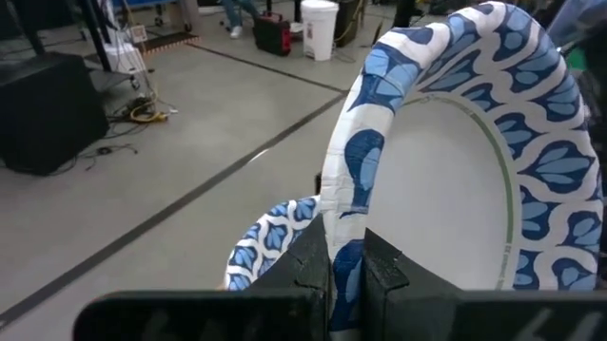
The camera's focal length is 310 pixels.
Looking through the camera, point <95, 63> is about 302 centimeters away.
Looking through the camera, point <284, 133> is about 239 centimeters away.
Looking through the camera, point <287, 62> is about 365 centimeters away.
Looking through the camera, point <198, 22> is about 441 centimeters away.
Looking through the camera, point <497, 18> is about 11 centimeters away.
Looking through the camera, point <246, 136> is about 234 centimeters away.
